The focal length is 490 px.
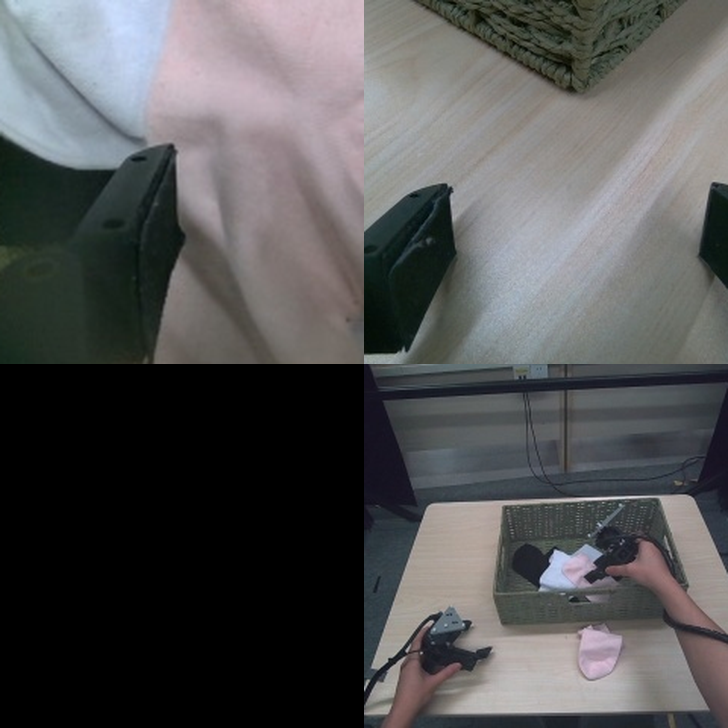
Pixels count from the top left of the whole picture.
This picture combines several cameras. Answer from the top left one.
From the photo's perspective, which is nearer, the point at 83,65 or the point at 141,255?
the point at 141,255

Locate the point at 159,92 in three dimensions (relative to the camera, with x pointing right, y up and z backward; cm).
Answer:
(-0.6, 2.4, -13.0)

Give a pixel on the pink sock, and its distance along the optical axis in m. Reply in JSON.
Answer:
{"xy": [300, 85], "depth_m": 0.111}

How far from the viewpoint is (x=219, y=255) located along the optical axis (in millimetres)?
129

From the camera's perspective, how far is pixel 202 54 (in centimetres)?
12.3

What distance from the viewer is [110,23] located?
0.439 ft

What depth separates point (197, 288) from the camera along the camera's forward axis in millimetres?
141

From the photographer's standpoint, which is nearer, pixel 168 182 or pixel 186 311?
pixel 168 182

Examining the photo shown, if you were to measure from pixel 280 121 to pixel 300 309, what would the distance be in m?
0.043

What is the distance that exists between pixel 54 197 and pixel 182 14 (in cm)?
6.7

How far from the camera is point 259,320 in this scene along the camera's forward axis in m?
0.112

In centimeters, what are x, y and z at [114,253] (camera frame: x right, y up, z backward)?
(-0.9, -1.0, -7.2)

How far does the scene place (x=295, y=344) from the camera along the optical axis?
0.108 m

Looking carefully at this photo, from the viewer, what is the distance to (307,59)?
110 mm

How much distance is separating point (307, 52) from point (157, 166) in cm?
4.6

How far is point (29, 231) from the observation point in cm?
15.6

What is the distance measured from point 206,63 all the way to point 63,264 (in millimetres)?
70

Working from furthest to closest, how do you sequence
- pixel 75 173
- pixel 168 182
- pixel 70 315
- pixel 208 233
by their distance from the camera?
1. pixel 75 173
2. pixel 208 233
3. pixel 168 182
4. pixel 70 315
